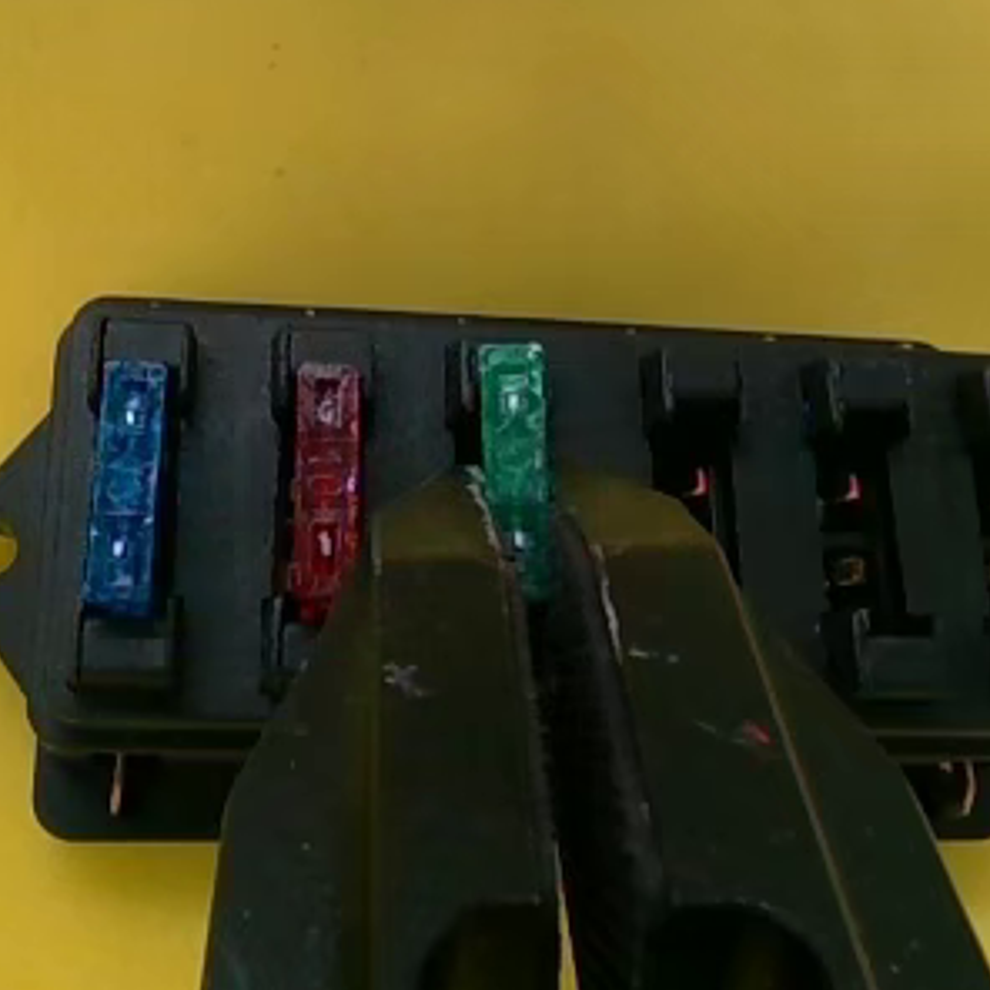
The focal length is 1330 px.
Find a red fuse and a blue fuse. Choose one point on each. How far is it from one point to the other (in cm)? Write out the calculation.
Red fuse: at (322, 446), depth ~ 11.4 cm
Blue fuse: at (132, 406), depth ~ 11.1 cm
Difference in the image plane ~ 1.6 cm
Depth difference = 11.4 - 11.1 = 0.3 cm
Total distance = sqrt(difference in the image plane**2 + depth difference**2) = sqrt(1.6**2 + 0.3**2) = 1.6 cm
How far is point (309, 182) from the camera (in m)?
0.140
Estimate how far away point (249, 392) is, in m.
0.117
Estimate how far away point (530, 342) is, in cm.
12.0
